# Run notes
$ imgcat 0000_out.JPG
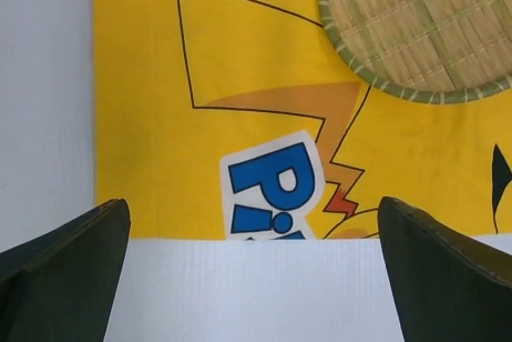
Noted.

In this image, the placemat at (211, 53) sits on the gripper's left.
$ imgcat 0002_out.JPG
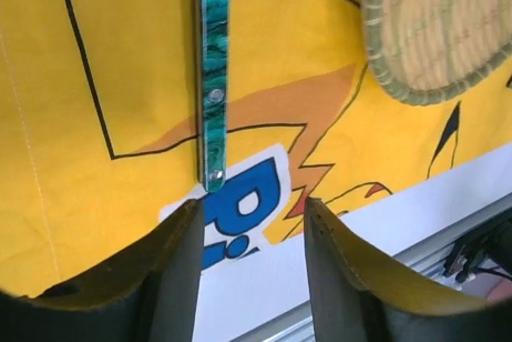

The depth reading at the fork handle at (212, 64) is 17 centimetres.
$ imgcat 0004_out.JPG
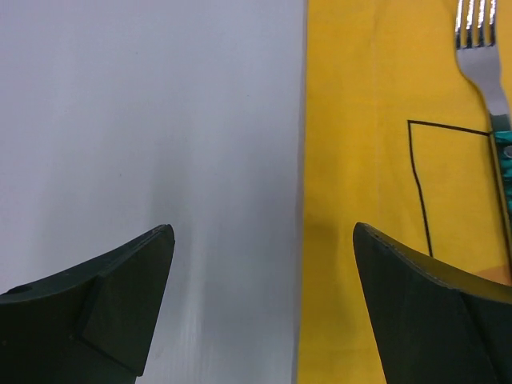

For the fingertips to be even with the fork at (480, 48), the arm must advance 10 centimetres.
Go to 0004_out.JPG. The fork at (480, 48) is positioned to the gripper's right.
